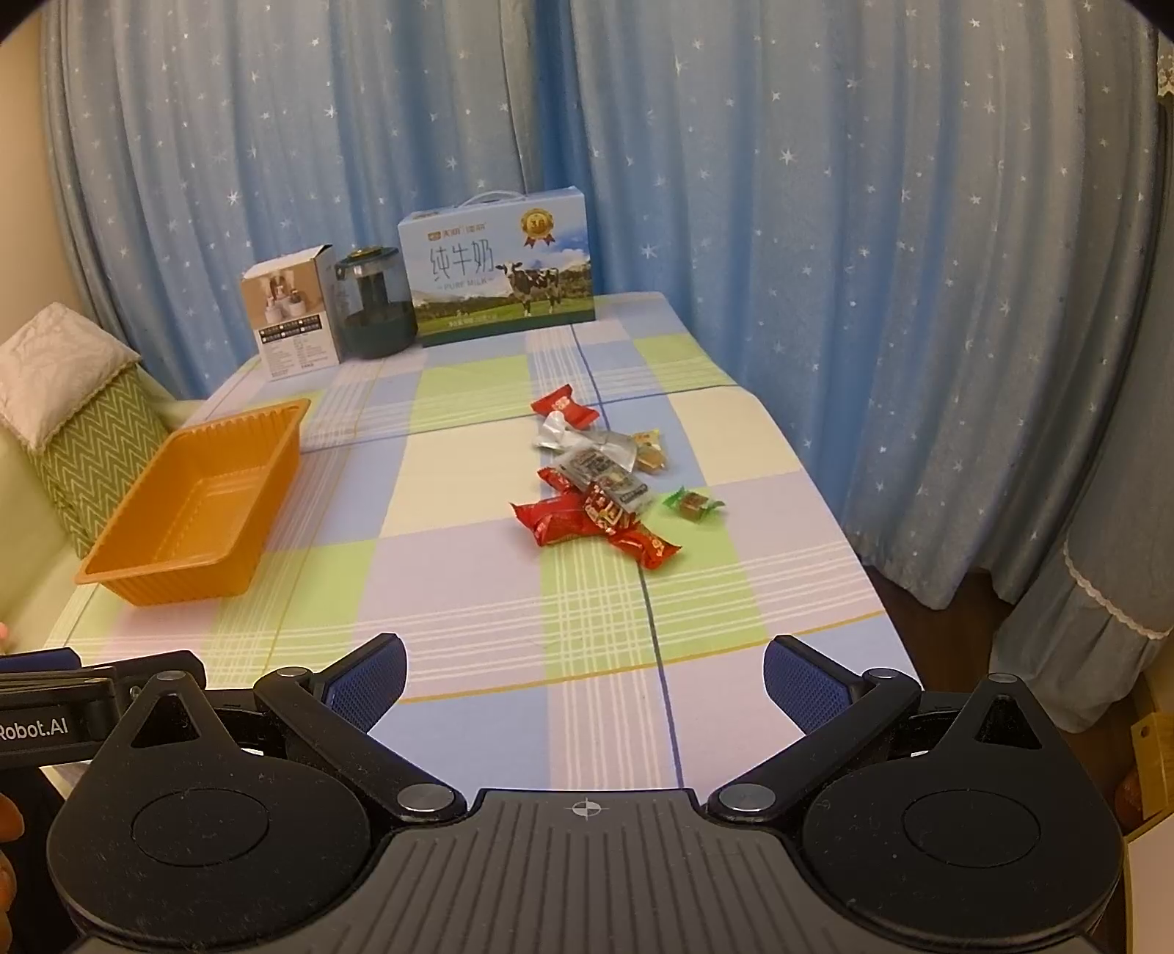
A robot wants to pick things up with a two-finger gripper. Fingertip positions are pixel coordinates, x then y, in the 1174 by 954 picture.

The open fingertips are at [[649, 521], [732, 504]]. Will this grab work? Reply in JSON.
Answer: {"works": true}

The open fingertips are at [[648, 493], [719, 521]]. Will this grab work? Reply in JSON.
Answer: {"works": false, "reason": "blocked"}

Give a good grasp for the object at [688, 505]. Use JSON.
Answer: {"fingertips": [[662, 497], [725, 523]]}

